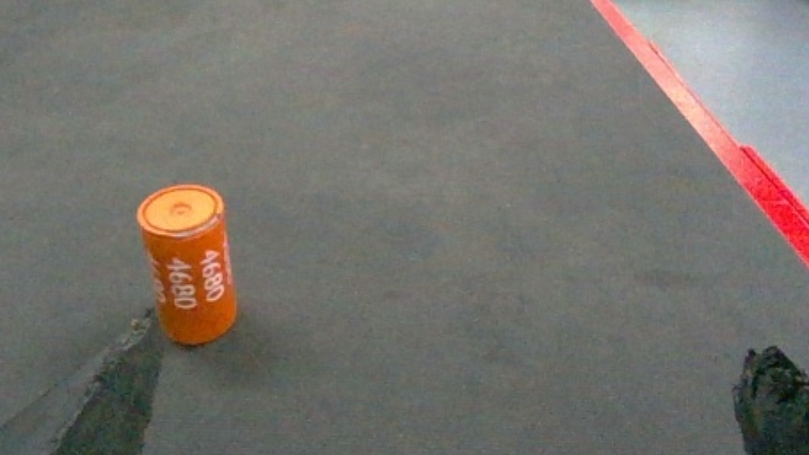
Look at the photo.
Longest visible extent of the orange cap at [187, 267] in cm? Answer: Roughly 9.2 centimetres.
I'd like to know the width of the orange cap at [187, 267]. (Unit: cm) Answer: Roughly 4.1 centimetres.
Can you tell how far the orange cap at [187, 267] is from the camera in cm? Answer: Roughly 37.5 centimetres.
